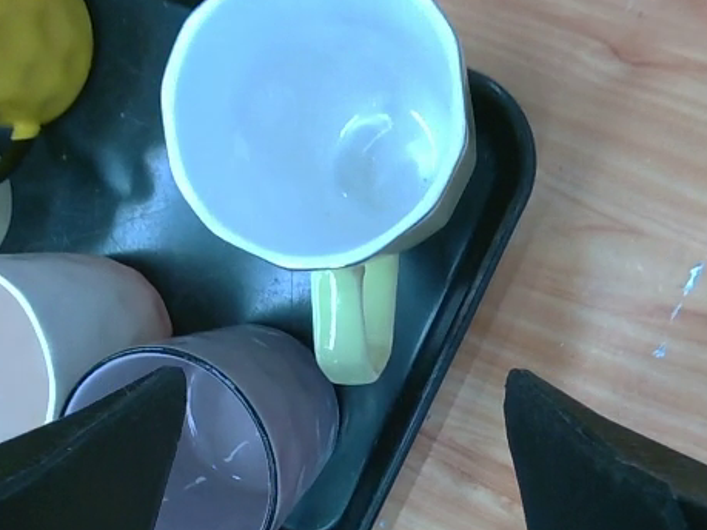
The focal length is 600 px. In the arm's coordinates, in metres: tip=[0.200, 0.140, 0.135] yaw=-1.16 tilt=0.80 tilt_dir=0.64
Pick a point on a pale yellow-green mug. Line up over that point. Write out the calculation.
Pale yellow-green mug: pixel (316, 105)
Going straight down, the gripper lands at: (371, 361)
Gap right in the picture ≈ -0.029 m
Gap up in the picture ≈ 0.084 m
Picture right, in the arm's axes = (cos(yaw), sin(yaw)) = (cos(-1.16), sin(-1.16)) = (0.399, -0.917)
Picture up, in the arm's axes = (-sin(yaw), cos(yaw)) = (0.917, 0.399)
Move = gap right · picture right + gap up · picture up = -0.029 · (0.399, -0.917) + 0.084 · (0.917, 0.399) = (0.065, 0.060) m
New position = tip + move = (0.200, 0.140) + (0.065, 0.060) = (0.265, 0.200) m
Distance to move = √(0.065² + 0.060²) = 0.088 m
Lined up already (within 0.02 m)? 0.088 ≥ 0.02, so no
